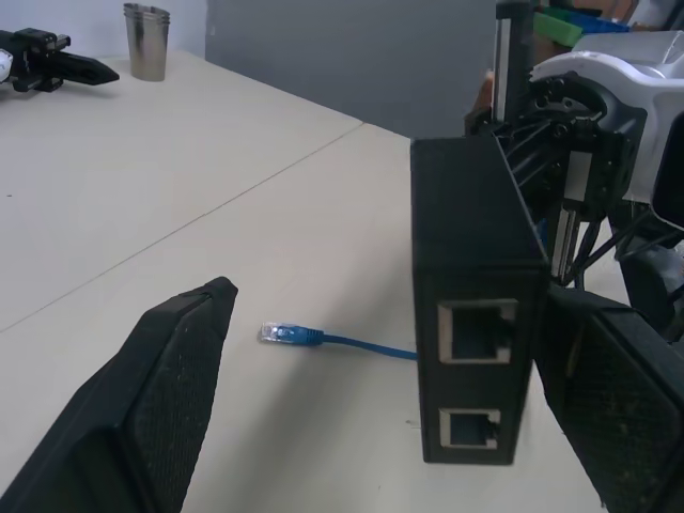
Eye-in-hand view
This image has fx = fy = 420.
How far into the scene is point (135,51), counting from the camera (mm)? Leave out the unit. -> 562
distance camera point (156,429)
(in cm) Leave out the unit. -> 6.2
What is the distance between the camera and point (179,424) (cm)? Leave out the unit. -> 6.9
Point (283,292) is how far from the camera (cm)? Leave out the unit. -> 30.5
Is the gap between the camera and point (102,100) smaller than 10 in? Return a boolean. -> false
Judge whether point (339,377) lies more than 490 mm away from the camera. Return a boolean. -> false
